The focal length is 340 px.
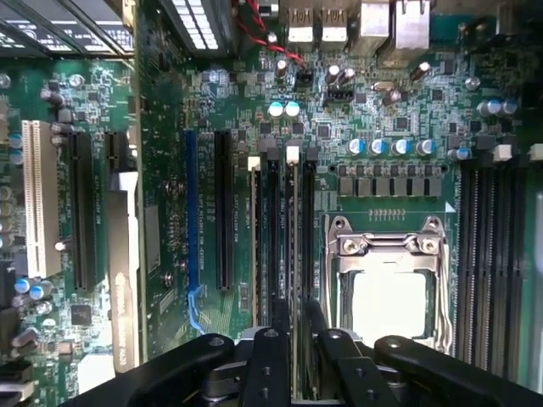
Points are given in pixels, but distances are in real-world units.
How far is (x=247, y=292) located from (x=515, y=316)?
0.164m

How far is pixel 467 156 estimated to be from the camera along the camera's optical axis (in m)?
0.193

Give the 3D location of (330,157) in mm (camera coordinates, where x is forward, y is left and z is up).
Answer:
(194, -35, 29)

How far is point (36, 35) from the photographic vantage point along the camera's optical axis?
6.46 inches

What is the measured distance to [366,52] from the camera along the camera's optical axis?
18.4 cm

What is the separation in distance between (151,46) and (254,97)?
71 millimetres

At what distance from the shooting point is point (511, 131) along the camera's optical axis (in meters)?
0.196

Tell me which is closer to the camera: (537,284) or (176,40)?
(176,40)

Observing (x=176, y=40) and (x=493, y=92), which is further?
(x=493, y=92)

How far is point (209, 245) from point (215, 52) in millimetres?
109

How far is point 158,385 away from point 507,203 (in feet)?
0.686

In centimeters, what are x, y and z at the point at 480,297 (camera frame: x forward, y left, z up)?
(19.9, -12.6, -5.4)

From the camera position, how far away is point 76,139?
0.184 m

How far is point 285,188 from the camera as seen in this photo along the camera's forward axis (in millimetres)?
191

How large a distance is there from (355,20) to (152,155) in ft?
0.403

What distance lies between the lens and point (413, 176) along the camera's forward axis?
19.5cm

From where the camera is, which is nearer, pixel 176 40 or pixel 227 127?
pixel 176 40

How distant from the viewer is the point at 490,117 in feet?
0.641

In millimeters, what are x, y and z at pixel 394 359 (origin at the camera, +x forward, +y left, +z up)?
(97, -36, -45)

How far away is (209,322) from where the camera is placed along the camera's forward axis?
200 mm

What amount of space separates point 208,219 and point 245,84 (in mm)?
81
